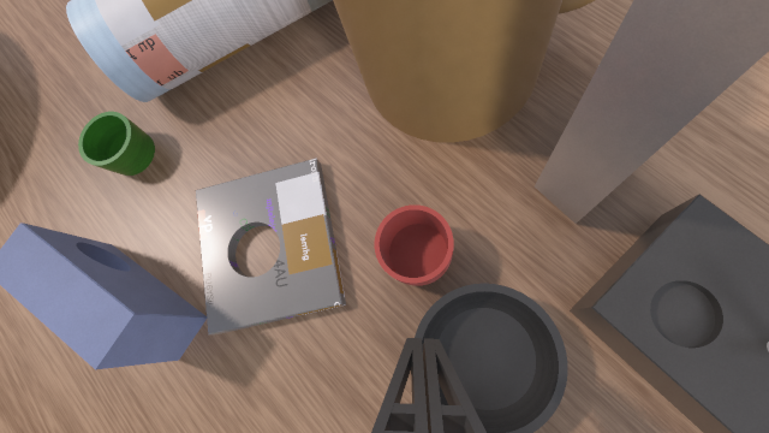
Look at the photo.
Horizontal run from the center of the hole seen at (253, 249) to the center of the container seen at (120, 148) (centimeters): 10.0
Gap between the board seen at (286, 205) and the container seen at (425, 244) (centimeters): 2.3
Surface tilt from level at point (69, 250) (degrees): 90
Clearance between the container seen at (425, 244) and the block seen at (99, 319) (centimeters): 9.2
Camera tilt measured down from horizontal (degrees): 73
